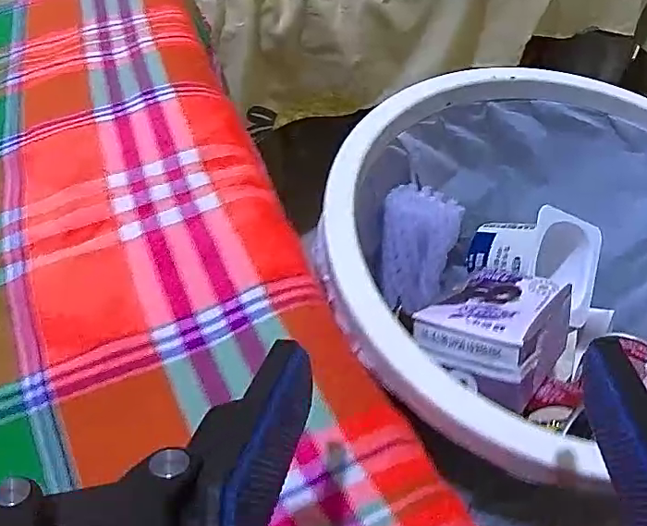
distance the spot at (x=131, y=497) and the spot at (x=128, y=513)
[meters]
0.004 meters.
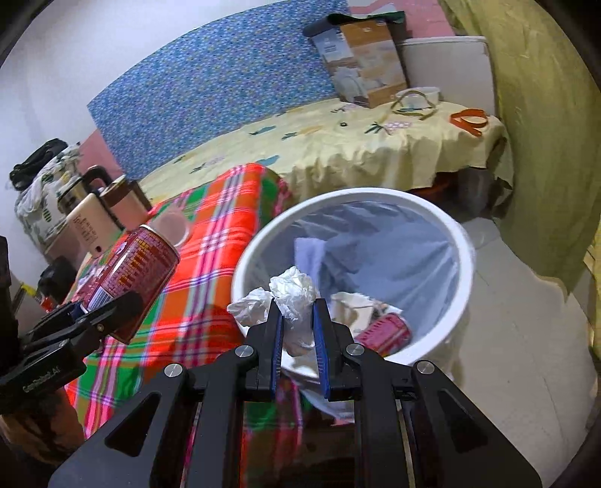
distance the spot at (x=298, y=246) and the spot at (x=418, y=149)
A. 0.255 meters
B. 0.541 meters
B
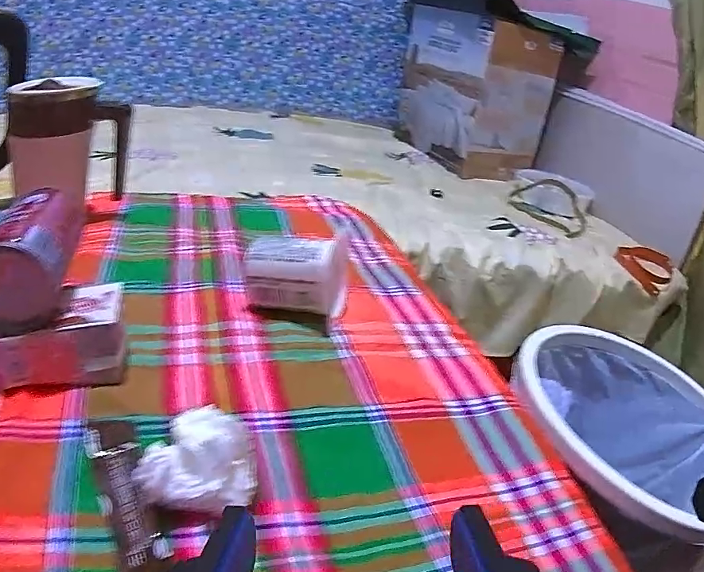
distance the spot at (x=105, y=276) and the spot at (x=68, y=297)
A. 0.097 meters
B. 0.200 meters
A
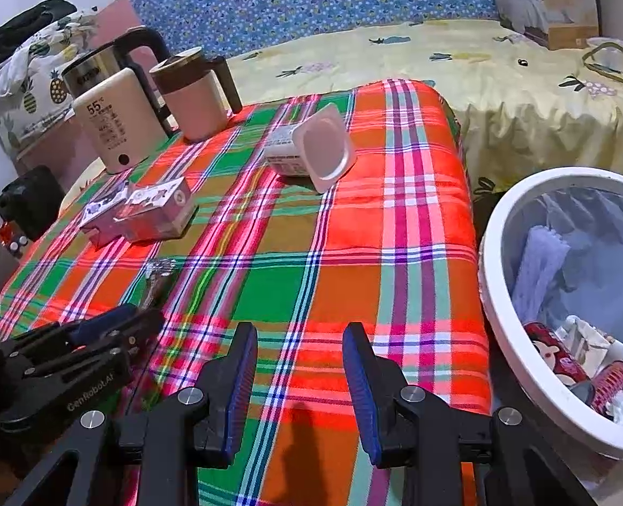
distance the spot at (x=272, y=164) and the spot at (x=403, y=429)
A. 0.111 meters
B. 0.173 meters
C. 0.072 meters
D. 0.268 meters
D
